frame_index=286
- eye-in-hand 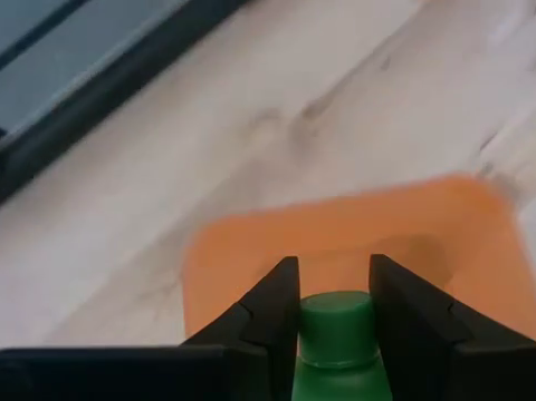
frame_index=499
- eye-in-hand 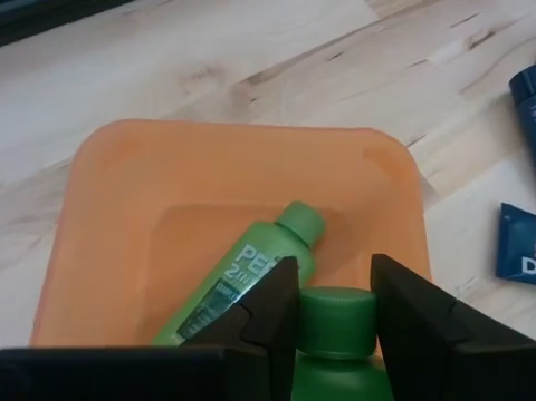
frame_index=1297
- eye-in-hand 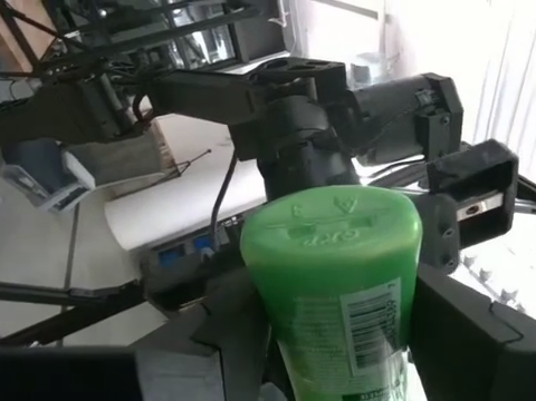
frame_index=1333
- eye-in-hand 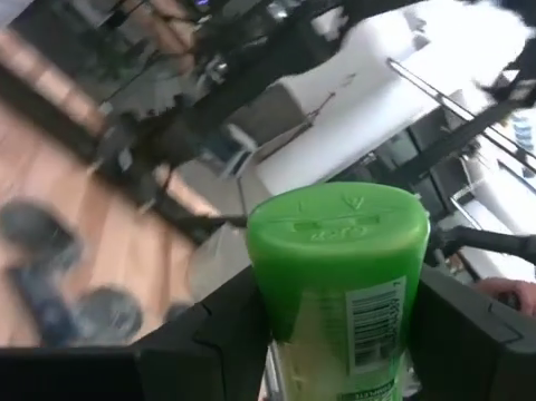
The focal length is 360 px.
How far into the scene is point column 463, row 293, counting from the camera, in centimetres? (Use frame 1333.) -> 7.5 cm
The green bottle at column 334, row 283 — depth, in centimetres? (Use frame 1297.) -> 7.1 cm
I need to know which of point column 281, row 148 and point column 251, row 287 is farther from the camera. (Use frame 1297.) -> point column 281, row 148
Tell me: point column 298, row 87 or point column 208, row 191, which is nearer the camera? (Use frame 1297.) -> point column 298, row 87
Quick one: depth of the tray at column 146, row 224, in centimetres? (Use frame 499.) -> 19.7 cm
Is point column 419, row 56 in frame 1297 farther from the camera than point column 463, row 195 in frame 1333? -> no
